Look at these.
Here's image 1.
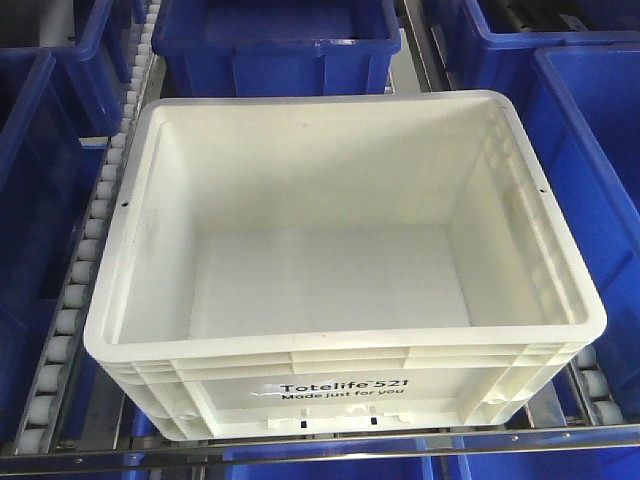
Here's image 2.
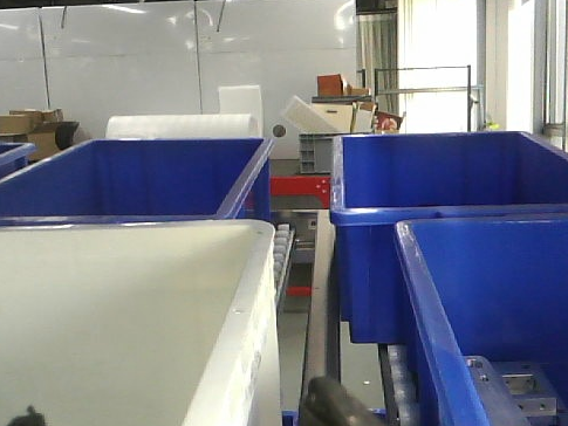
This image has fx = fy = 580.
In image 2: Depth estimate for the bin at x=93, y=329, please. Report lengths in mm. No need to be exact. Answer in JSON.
{"answer_mm": 471}
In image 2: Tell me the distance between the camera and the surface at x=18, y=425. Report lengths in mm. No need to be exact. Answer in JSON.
{"answer_mm": 106}
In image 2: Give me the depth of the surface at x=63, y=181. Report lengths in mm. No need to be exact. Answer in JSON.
{"answer_mm": 962}
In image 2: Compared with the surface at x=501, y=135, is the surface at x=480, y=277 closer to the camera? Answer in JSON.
{"answer": true}
